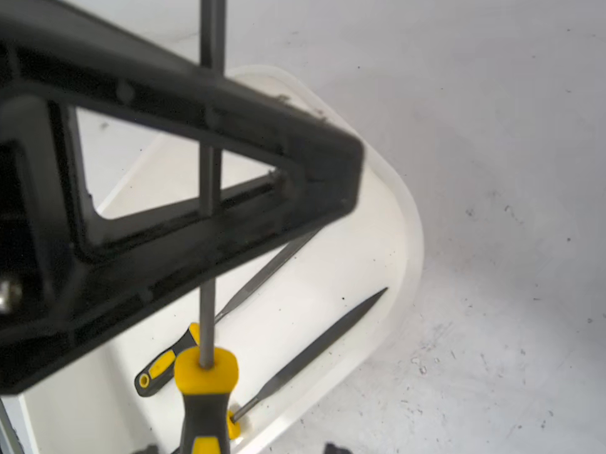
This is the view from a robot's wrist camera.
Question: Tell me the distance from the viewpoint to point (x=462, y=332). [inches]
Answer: 8.9

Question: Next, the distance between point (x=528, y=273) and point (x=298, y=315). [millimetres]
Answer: 120

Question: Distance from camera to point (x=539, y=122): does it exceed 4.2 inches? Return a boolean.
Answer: true

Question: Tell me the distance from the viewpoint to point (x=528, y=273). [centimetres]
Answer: 22.4

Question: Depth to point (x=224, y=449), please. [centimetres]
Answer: 10.5

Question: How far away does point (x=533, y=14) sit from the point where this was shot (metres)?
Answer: 0.257

